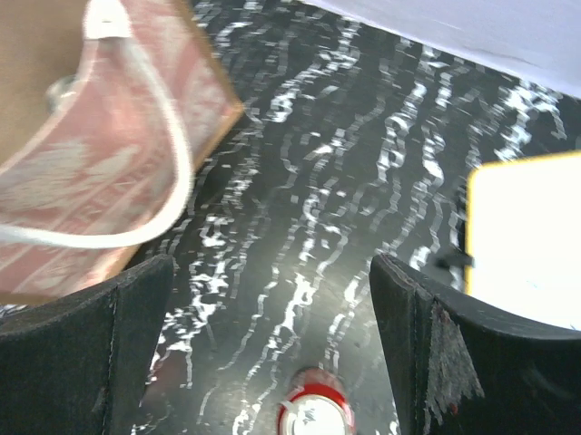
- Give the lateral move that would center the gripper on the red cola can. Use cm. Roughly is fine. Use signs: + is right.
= 3
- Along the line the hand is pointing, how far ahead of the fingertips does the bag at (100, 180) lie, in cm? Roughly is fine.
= 14
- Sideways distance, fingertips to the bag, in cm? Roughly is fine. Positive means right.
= -15
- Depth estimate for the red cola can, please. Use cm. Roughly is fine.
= 29
